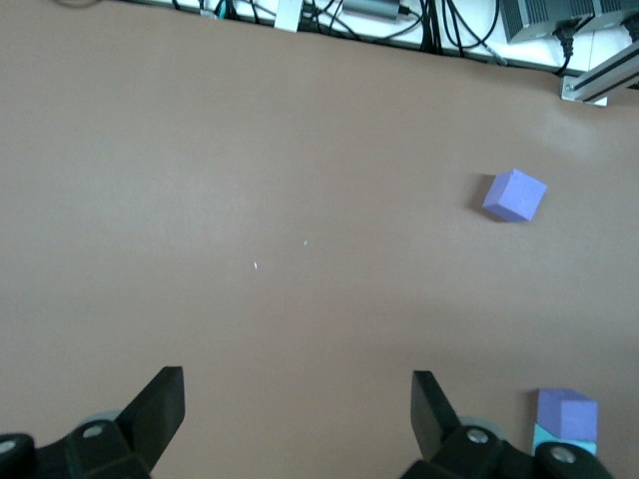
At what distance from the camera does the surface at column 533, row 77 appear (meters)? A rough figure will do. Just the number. 0.67
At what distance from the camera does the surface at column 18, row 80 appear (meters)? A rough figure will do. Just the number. 0.63
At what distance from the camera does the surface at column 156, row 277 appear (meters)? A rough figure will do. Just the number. 0.63
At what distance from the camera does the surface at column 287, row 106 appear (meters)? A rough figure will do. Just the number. 0.65
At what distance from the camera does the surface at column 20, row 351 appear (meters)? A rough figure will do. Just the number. 0.62
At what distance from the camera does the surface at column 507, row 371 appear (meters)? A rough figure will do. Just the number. 0.65
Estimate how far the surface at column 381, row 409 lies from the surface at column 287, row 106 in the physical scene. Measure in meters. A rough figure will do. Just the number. 0.53
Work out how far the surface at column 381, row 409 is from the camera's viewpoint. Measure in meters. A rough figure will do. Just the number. 0.64
